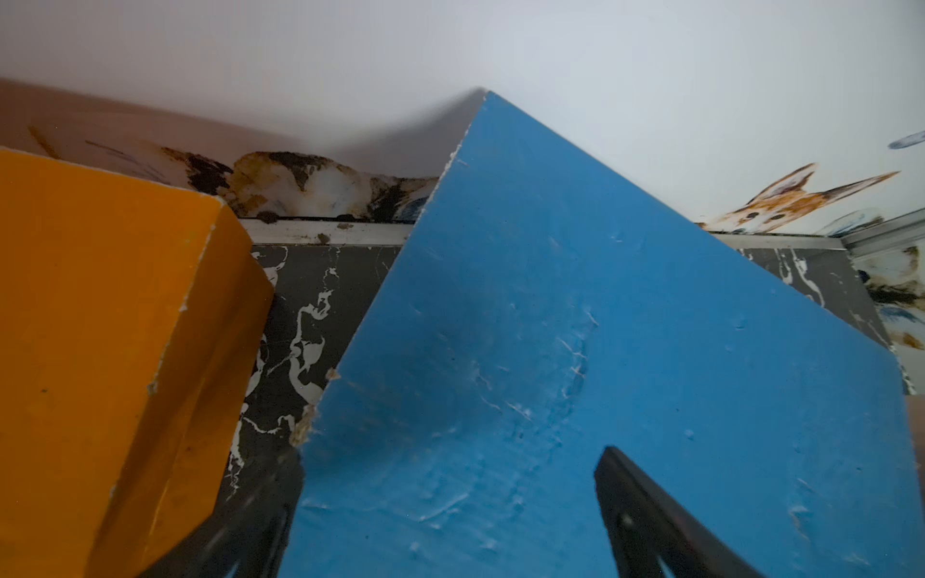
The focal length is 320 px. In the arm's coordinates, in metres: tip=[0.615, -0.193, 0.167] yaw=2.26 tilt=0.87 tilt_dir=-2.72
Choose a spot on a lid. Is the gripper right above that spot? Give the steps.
Lid: pixel (550, 326)
Where the gripper would land: (430, 454)
Offset right in the picture ≈ 0.055 m
Offset up in the picture ≈ 0.048 m
Picture right, in the arm's axes = (cos(yaw), sin(yaw)) = (cos(2.26), sin(2.26)) = (-0.636, 0.772)
Picture up, in the arm's axes = (-sin(yaw), cos(yaw)) = (-0.772, -0.636)
Move = offset right × picture right + offset up × picture up = 0.055 × (-0.636, 0.772) + 0.048 × (-0.772, -0.636) = (-0.072, 0.012) m
New position = tip + move = (0.615, -0.193) + (-0.072, 0.012) = (0.543, -0.181) m
Distance to move = √((-0.072)² + 0.012²) = 0.073 m
Lined up (within 0.02 m)? 0.073 ≥ 0.02, so no
